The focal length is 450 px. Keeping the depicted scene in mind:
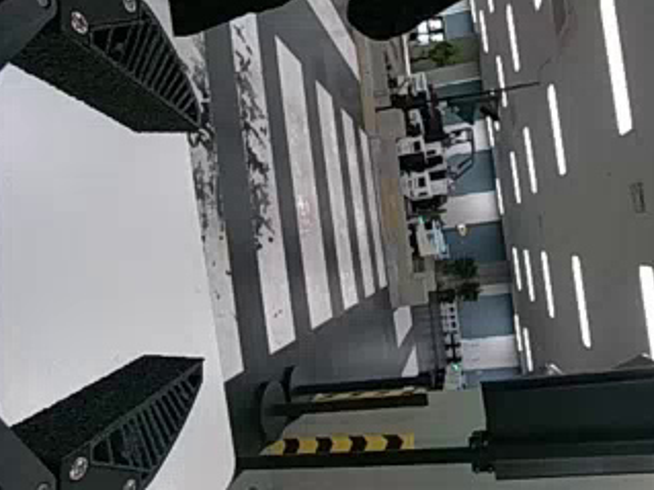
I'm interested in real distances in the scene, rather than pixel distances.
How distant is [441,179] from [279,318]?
767.0 cm

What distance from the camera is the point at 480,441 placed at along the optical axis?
1489mm

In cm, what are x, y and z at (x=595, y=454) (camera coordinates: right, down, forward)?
(83.5, 65.2, 131.4)

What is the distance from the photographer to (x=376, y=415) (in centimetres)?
280.4

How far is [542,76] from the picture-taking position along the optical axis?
6.210 meters

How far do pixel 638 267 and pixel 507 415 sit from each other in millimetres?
3161

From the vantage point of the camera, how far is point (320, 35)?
183.93 inches

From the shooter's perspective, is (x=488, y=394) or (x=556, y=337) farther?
(x=556, y=337)

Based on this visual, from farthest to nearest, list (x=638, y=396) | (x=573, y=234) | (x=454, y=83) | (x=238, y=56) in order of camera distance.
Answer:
(x=454, y=83) → (x=573, y=234) → (x=238, y=56) → (x=638, y=396)

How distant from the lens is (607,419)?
1.389 m

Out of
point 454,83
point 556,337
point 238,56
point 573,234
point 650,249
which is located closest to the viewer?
point 238,56

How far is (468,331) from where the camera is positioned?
1214.8 cm

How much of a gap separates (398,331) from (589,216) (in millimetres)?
3277

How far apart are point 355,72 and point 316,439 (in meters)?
5.197

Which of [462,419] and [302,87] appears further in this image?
[302,87]

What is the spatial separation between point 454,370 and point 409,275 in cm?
633.0

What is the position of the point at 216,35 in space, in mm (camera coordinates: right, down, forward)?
(-609, -1163, 2511)

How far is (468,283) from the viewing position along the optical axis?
39.346ft

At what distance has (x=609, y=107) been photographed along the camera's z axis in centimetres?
395.4

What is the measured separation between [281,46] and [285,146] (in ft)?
2.858

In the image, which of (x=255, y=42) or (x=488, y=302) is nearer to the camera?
(x=255, y=42)

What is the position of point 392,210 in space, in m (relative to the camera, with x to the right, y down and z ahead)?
(1.090, -0.575, 7.279)

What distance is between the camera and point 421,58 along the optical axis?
11651 mm
